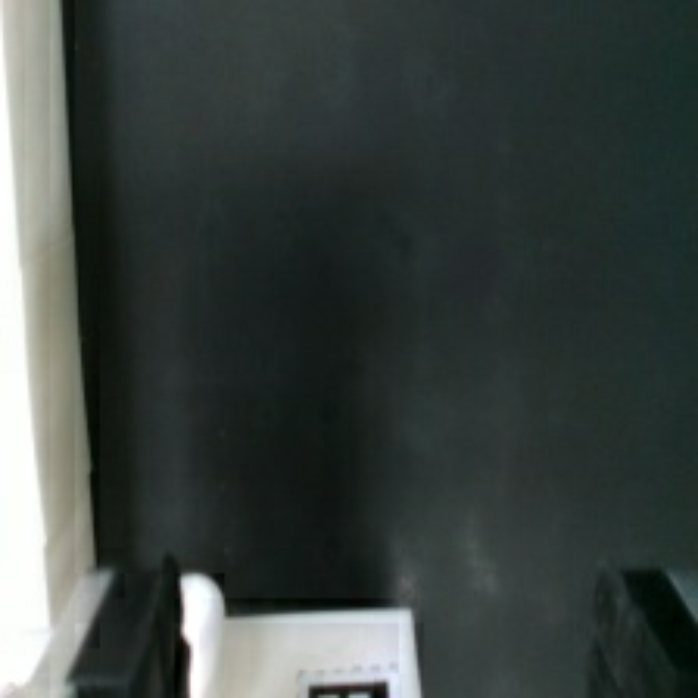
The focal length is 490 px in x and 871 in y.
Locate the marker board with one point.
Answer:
(313,649)

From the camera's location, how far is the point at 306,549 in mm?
192

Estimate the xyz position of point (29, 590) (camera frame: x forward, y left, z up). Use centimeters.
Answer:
(15.7, 10.3, -4.4)

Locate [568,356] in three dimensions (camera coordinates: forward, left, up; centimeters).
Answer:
(17.9, -7.8, -0.3)

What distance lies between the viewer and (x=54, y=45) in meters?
0.156

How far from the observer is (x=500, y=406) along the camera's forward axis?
0.183m

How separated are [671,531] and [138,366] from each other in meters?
0.206

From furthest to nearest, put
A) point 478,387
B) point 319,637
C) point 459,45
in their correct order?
point 478,387
point 459,45
point 319,637

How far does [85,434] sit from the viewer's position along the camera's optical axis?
181 mm

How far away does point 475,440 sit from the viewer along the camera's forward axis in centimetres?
18.5

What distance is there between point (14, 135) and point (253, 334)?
78 millimetres

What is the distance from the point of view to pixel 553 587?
0.196 metres

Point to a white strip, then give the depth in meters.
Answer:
(32,313), 0.149 meters

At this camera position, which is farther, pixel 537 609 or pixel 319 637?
pixel 537 609

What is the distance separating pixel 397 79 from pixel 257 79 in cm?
4.6

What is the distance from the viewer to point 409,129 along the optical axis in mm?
165

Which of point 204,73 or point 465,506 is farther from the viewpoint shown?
point 465,506

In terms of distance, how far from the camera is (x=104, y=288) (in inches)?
6.82

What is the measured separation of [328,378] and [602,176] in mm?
103
